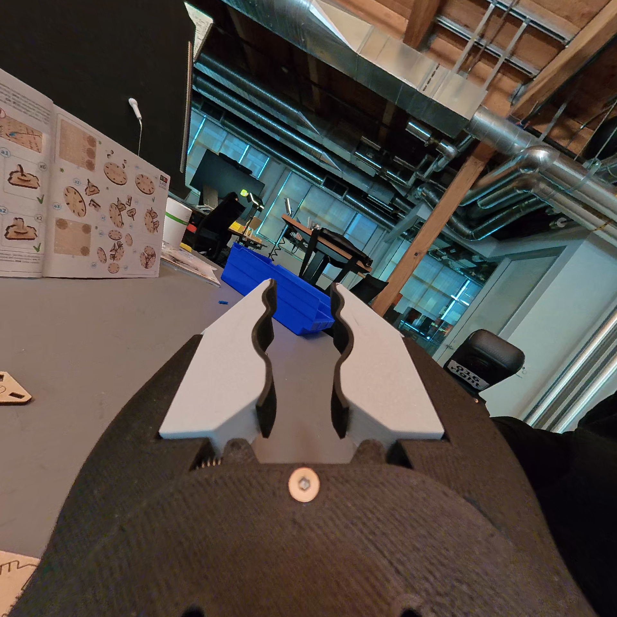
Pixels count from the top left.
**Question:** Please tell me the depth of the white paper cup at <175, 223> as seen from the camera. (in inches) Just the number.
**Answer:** 25.8

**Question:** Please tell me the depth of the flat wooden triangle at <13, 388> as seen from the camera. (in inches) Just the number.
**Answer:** 6.0

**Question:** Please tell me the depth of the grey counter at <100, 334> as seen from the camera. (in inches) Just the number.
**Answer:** 9.5

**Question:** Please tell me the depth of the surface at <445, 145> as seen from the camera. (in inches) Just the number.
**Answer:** 105.3

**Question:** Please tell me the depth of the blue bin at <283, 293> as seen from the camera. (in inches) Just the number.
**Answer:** 24.1

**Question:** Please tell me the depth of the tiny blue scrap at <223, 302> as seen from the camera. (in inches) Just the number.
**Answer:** 20.2

